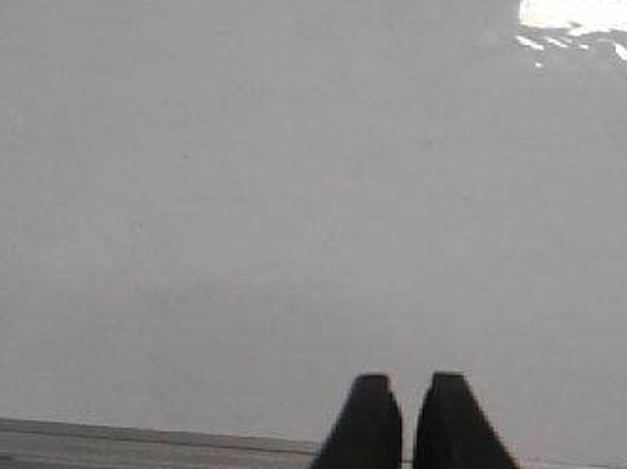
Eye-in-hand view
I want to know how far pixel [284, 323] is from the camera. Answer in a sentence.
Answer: Measured from the camera, pixel [284, 323] is 22.8 cm away.
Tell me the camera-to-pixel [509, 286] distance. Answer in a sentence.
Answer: The z-distance from the camera to pixel [509, 286] is 22.5 cm.
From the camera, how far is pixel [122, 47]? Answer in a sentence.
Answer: The estimated depth of pixel [122, 47] from the camera is 25.1 cm.
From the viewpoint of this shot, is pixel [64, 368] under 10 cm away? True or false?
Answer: False
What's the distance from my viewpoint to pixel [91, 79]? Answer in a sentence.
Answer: The camera sees pixel [91, 79] at a depth of 24.9 cm.
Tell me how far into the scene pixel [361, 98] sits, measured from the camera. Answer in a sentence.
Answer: Seen from the camera, pixel [361, 98] lies at a depth of 24.3 cm.
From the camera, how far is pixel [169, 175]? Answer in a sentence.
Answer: The camera is separated from pixel [169, 175] by 24.0 cm.
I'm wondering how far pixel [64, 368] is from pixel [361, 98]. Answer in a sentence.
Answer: Pixel [64, 368] lies at a distance from pixel [361, 98] of about 9.8 cm.
